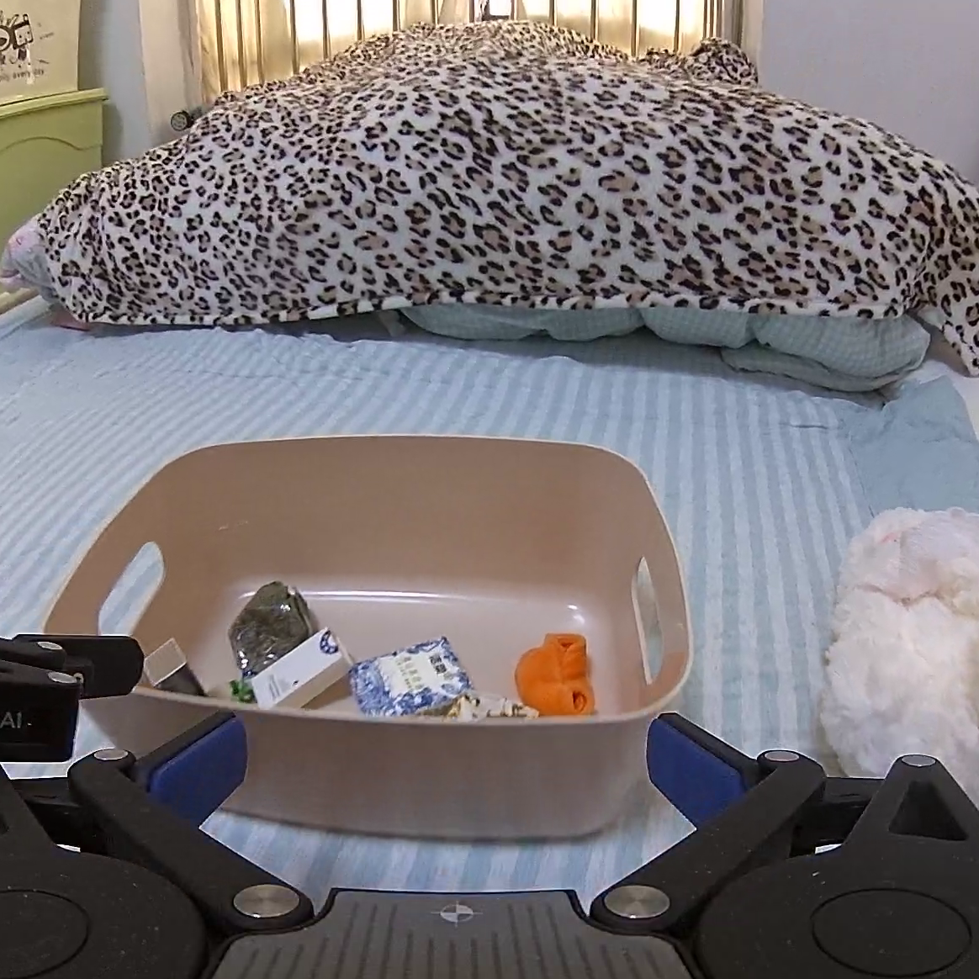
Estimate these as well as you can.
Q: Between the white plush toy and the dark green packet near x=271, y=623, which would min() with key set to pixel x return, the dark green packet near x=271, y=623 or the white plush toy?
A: the dark green packet
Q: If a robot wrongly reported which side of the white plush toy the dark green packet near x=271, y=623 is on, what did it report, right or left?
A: right
